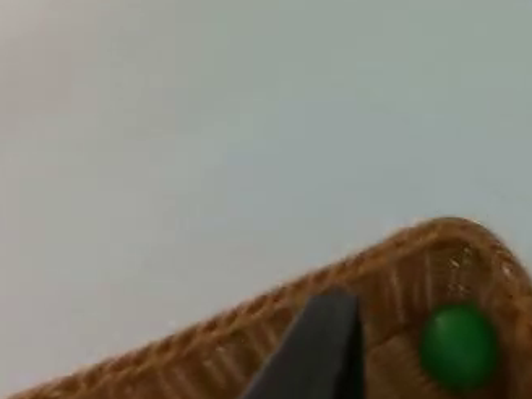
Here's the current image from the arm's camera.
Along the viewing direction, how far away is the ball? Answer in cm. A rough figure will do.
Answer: 53 centimetres, roughly.
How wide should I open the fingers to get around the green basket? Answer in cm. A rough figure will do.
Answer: I can't answer that: there isn't a green basket in the photo.
